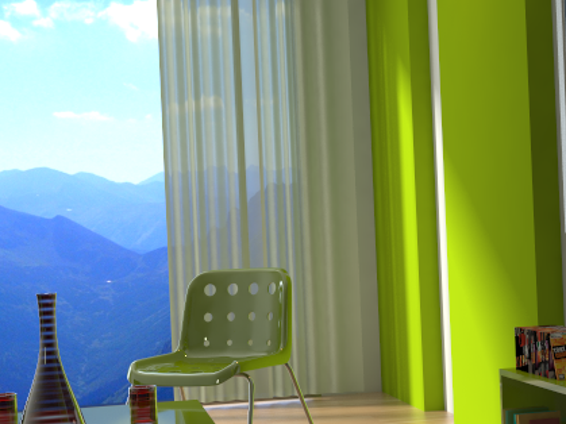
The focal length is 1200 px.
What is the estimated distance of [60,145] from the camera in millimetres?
12565

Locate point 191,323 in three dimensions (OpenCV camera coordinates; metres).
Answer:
(-0.35, 0.43, 4.65)

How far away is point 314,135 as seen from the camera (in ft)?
21.5

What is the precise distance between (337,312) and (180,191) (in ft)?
3.46

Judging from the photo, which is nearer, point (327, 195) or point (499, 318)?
point (499, 318)

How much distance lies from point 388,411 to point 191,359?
159 centimetres

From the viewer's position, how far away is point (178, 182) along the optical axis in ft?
21.0

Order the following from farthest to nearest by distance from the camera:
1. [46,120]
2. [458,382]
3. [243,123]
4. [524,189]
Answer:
[46,120]
[243,123]
[458,382]
[524,189]

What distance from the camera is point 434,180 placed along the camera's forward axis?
5.82 metres

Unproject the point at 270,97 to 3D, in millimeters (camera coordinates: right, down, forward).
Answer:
(-60, -608, 6475)

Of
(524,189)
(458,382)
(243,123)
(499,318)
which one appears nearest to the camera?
(524,189)

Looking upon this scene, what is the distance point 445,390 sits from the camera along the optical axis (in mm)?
5772

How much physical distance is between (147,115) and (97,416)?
30.0ft

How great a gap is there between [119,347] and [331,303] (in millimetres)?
6446

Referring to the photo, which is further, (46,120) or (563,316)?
(46,120)

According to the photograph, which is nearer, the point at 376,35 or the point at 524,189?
the point at 524,189

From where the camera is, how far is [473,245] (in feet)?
16.2

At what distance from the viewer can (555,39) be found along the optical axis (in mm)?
4233

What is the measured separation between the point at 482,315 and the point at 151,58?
330 inches

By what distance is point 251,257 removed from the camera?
645 cm

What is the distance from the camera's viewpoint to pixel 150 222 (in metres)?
12.6

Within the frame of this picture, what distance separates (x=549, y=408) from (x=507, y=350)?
480 mm

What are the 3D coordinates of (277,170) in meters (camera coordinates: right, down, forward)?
(-0.02, -0.22, 6.48)
